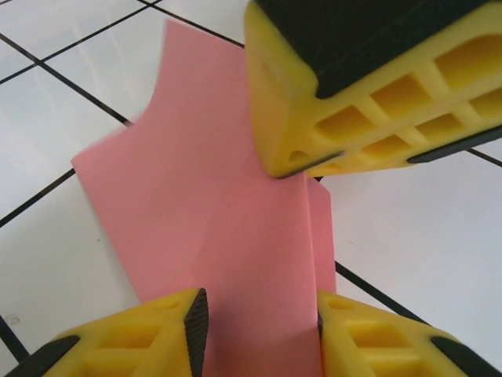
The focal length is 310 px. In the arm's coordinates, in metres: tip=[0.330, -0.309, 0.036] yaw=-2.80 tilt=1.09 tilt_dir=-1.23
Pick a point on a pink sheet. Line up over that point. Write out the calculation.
Pink sheet: at (190, 211)
Going straight down, the gripper lands at: (254, 303)
Gap right in the picture ≈ -0.027 m
Gap up in the picture ≈ 0.044 m
Picture right, in the arm's axes = (cos(yaw), sin(yaw)) = (cos(-2.80), sin(-2.80)) = (-0.942, -0.335)
Picture up, in the arm's axes = (-sin(yaw), cos(yaw)) = (0.335, -0.942)
Move = gap right * picture right + gap up * picture up = -0.027 * (-0.942, -0.335) + 0.044 * (0.335, -0.942) = (0.040, -0.032) m
Target = tip + move = (0.330, -0.309) + (0.040, -0.032) = (0.370, -0.341) m
Distance to move = sqrt(0.040^2 + (-0.032)^2) = 0.051 m
Already lined up (within 0.02 m)? 0.051 >= 0.02, so no
